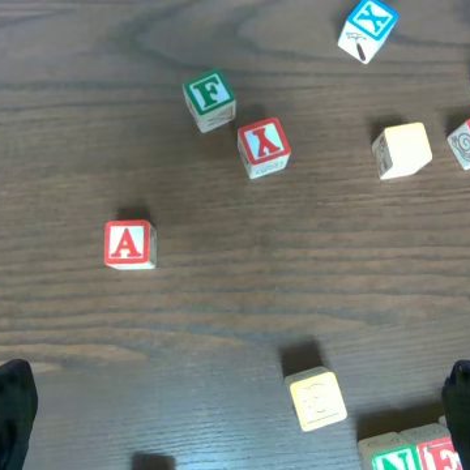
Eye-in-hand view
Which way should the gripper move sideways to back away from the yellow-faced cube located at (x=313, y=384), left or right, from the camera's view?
left
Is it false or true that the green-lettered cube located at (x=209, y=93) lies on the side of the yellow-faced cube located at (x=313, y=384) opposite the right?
true
